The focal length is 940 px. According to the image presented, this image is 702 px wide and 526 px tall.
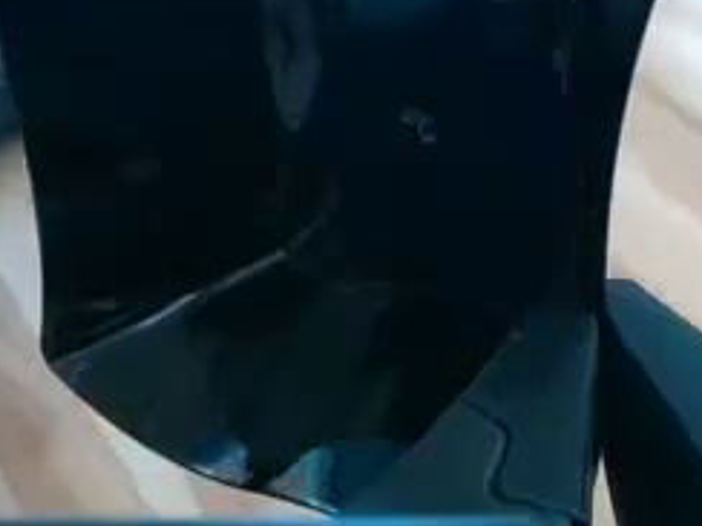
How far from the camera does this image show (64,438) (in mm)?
449

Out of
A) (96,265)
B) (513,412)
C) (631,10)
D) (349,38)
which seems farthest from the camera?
(96,265)

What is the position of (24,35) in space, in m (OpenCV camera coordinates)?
(-0.045, -0.032, 0.138)

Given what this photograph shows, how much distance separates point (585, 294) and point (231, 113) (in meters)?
0.061

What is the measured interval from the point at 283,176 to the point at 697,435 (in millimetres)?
84

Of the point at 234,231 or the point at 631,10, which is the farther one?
the point at 234,231

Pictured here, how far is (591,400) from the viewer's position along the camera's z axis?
0.074m

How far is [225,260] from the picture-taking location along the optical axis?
14.6 cm

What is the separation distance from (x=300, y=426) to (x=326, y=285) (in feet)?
0.069

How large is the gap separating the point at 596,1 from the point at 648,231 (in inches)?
13.49

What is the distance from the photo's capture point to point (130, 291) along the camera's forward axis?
148mm

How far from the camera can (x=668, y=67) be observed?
48.5 centimetres

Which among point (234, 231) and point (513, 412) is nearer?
point (513, 412)

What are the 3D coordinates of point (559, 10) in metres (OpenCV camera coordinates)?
(0.025, -0.031, 0.110)

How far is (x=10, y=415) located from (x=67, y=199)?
34.4 centimetres

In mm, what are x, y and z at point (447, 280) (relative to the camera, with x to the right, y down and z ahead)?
(14, 2, 136)

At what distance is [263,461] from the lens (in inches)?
5.79

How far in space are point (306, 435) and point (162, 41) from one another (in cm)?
6.0

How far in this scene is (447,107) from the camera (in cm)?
12.5

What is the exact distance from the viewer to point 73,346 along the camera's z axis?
0.151 metres

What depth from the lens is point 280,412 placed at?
146mm

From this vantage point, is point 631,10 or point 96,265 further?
point 96,265

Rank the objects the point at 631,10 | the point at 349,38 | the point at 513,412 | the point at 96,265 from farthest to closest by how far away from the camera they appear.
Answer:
the point at 96,265 > the point at 349,38 > the point at 631,10 > the point at 513,412
